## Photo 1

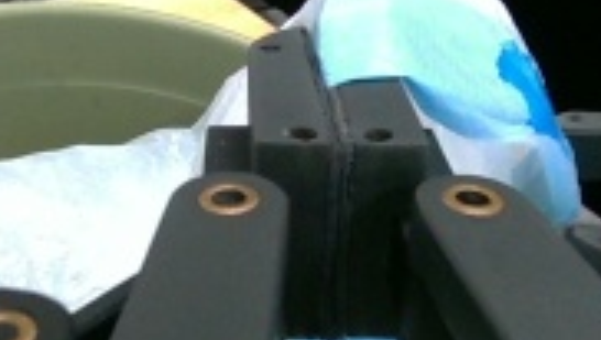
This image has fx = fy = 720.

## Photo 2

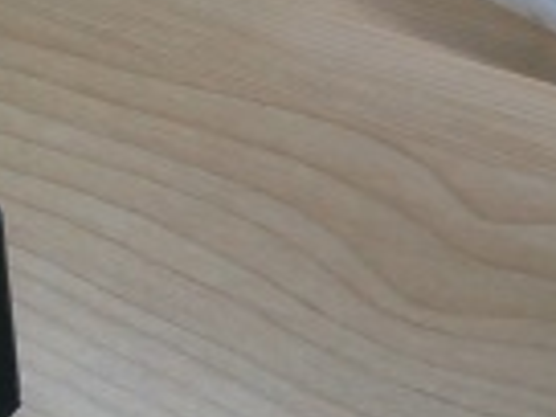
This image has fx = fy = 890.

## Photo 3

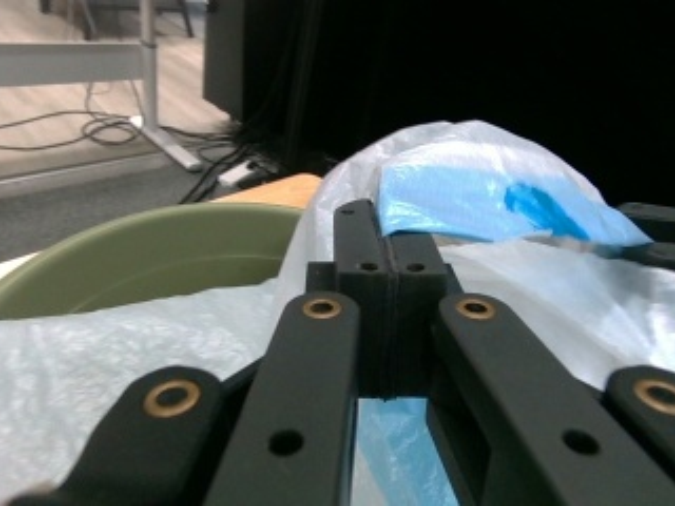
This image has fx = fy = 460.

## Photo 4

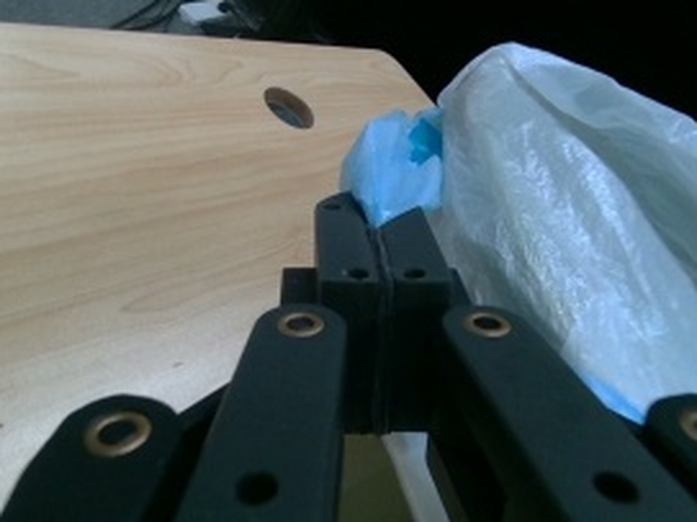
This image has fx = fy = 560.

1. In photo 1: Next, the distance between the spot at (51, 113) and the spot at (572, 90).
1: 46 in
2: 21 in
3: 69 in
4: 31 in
1
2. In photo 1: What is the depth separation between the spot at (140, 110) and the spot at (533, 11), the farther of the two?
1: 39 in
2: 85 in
1
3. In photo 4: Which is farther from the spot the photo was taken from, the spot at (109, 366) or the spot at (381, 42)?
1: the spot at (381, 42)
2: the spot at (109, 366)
1
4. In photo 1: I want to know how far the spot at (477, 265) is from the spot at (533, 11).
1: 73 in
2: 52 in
2
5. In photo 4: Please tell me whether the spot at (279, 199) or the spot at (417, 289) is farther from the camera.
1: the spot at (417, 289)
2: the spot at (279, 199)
2
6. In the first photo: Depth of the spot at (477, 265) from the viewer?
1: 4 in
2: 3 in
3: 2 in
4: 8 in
2
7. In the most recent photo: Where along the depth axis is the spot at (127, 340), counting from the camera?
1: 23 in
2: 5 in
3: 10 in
3
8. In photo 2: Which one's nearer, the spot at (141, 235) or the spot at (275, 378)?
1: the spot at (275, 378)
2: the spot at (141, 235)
1
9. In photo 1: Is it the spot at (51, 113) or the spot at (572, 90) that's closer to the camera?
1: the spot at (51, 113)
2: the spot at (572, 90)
1
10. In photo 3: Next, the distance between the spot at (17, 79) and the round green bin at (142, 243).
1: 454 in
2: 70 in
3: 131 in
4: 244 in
2
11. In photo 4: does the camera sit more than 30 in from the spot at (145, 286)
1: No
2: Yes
1
